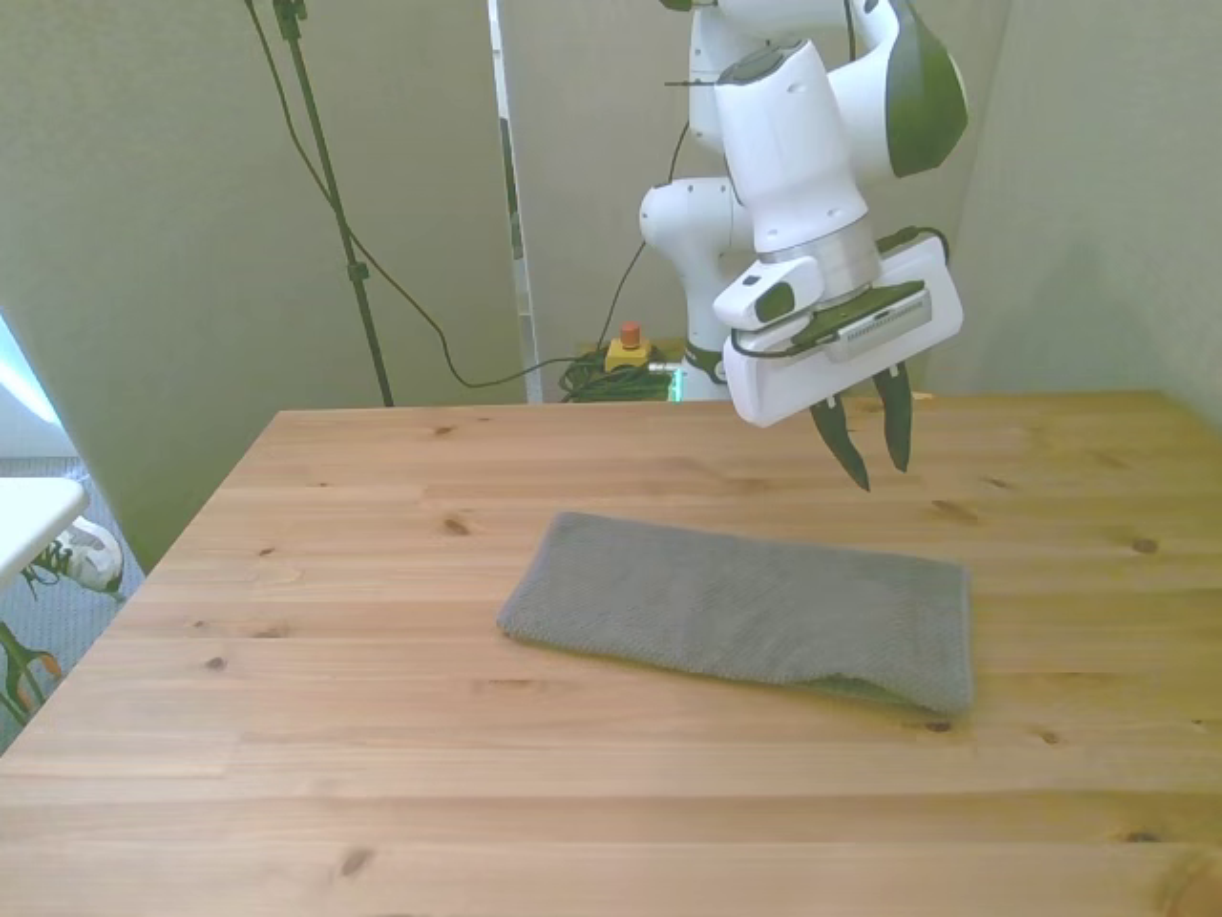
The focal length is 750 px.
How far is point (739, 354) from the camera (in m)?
0.568
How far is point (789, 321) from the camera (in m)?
0.564
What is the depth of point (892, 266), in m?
0.584
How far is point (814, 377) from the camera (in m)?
0.592
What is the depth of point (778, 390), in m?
0.588
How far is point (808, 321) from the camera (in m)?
0.569
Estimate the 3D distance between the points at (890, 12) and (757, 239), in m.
0.219
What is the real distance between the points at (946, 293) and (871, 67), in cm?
17.9
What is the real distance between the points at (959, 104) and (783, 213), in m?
0.159
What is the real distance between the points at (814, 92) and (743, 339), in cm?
17.2
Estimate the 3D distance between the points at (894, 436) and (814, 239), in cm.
18.6
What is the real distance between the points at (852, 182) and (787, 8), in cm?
26.0
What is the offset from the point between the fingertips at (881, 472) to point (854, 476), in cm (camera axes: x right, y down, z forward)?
-2.5, 0.3, -0.6
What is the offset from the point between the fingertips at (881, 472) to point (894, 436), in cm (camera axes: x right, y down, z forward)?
0.4, -3.1, -2.0
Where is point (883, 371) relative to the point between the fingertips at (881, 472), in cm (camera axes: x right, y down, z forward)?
-1.3, -8.3, -4.0
